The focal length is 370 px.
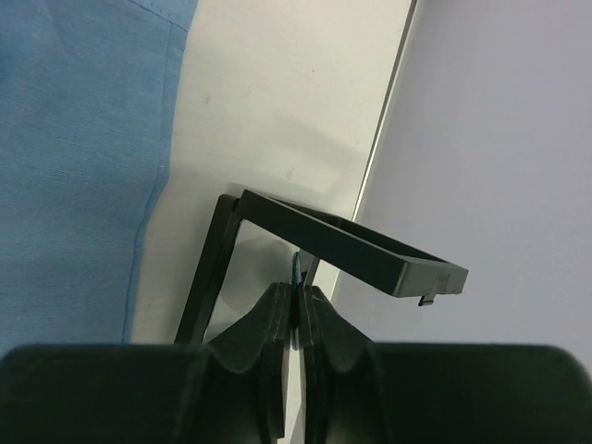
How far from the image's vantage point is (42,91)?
0.088 meters

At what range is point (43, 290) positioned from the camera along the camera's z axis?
0.103 meters

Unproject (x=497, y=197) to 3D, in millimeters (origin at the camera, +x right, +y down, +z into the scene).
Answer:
(127, -15, 227)

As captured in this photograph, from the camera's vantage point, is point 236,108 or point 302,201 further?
point 302,201

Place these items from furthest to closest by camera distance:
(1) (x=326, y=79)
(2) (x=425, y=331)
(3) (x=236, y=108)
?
(2) (x=425, y=331), (1) (x=326, y=79), (3) (x=236, y=108)

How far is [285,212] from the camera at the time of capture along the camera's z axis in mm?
124

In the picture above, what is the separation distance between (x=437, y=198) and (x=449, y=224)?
0.019 m

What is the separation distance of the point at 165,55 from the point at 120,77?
0.052 ft

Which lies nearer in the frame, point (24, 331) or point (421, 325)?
point (24, 331)

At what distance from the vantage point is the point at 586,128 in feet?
0.654

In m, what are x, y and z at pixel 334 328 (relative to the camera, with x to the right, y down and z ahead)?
(0.009, 0.025, 0.084)

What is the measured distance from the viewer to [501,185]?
225mm

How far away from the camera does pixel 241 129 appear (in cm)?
14.3

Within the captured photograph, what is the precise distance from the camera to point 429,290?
0.114 m

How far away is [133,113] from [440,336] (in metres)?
0.231

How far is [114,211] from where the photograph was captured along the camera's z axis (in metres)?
0.112
